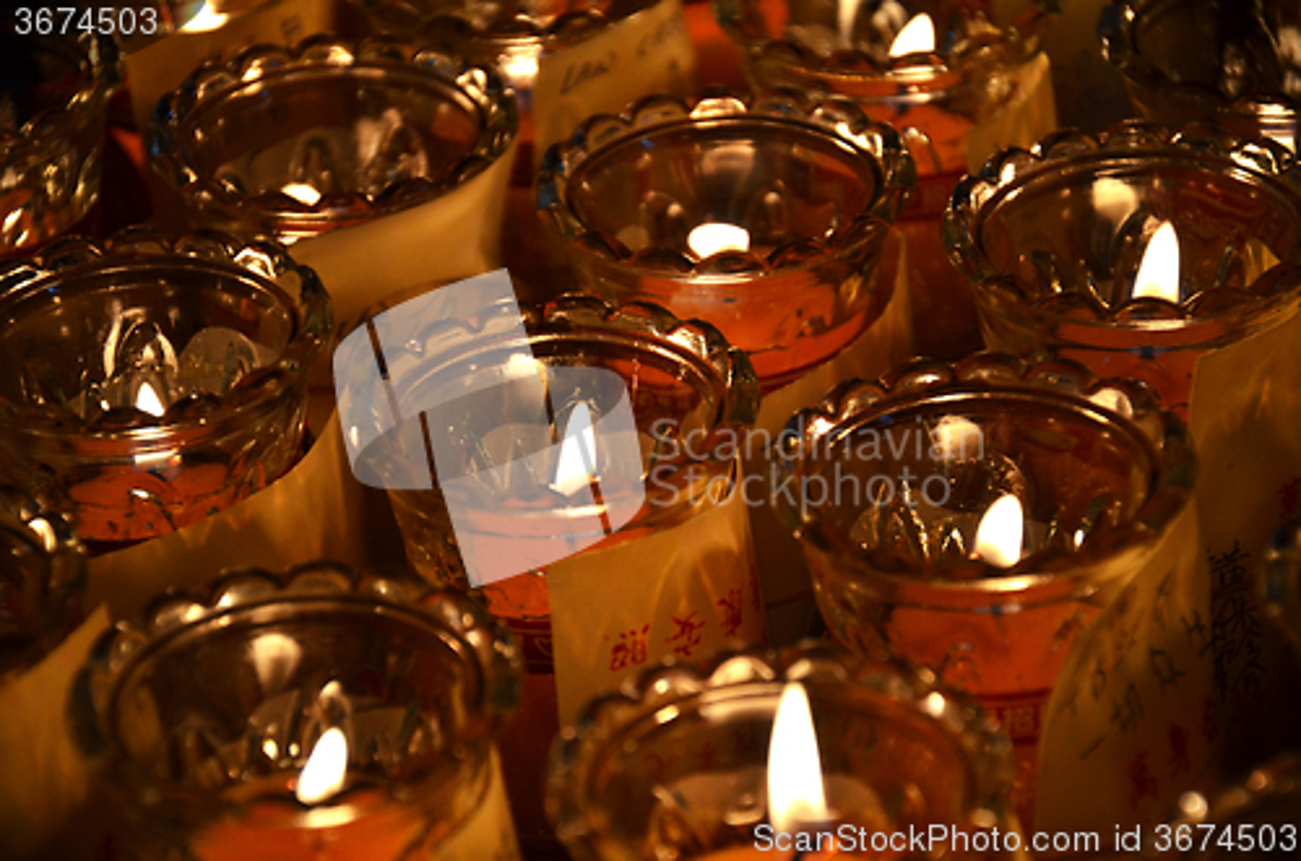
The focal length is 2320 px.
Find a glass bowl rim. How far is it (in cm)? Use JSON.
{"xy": [729, 115], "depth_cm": 45.2}
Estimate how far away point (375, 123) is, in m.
0.480
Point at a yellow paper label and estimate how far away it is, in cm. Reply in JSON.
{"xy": [654, 602], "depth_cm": 36.8}
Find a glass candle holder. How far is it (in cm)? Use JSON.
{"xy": [982, 518], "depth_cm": 38.5}
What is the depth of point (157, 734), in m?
0.340
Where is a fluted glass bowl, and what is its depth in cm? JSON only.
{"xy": [534, 412], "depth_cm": 40.9}
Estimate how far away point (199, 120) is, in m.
0.463
